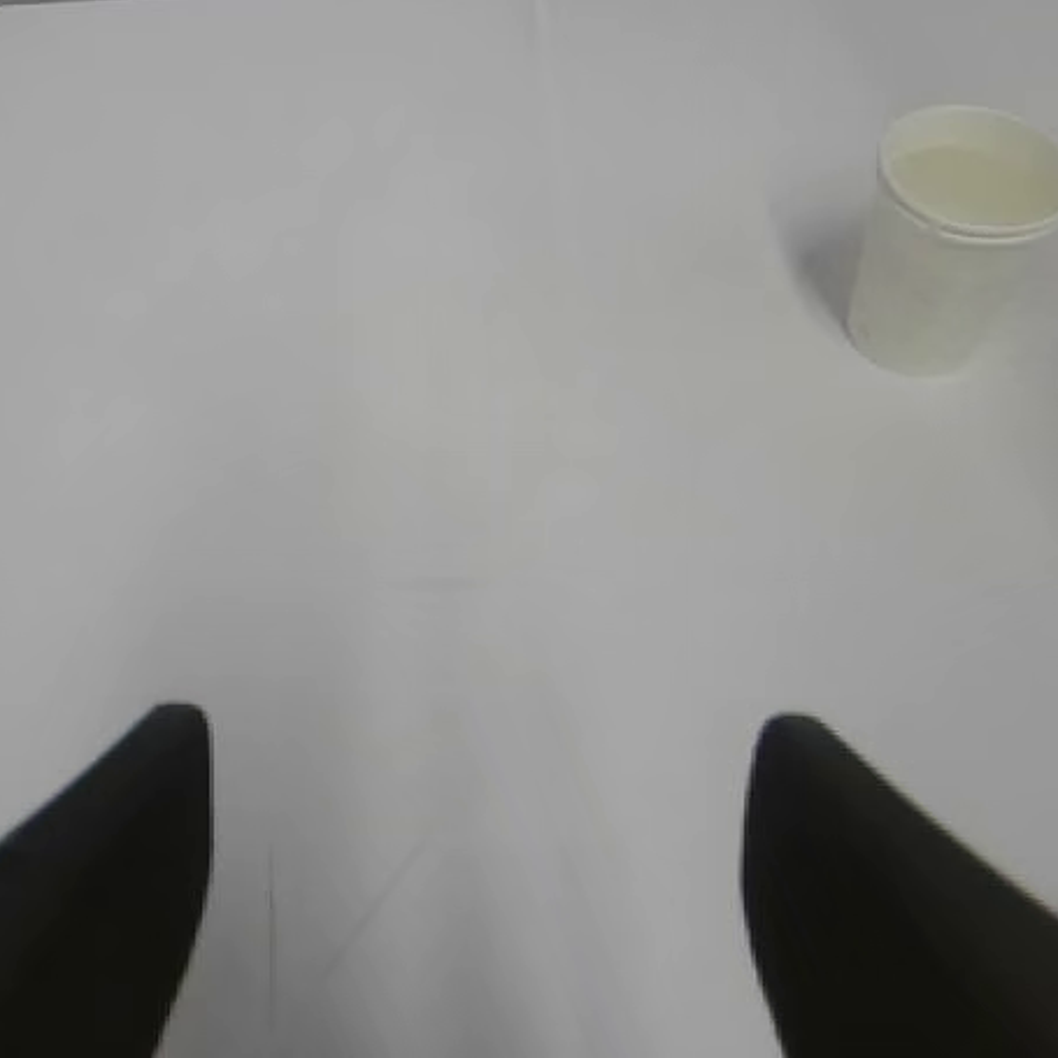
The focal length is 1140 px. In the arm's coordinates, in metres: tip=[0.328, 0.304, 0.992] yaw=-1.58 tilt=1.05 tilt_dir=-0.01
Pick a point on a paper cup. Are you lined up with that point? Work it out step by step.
Paper cup: at (959, 233)
Spot straight below the gripper: below the picture
Offset right in the picture ≈ 0.167 m
Offset up in the picture ≈ 0.263 m
Picture right, in the arm's axes = (cos(yaw), sin(yaw)) = (cos(-1.58), sin(-1.58)) = (-0.009, -1.000)
Picture up, in the arm's axes = (-sin(yaw), cos(yaw)) = (1.000, -0.009)
Move = offset right × picture right + offset up × picture up = 0.167 × (-0.009, -1.000) + 0.263 × (1.000, -0.009) = (0.261, -0.169) m
Target = tip + move = (0.328, 0.304) + (0.261, -0.169) = (0.589, 0.135) m
Distance to move = √(0.261² + (-0.169)²) = 0.311 m
Lined up (within 0.02 m)? 0.311 ≥ 0.02, so no
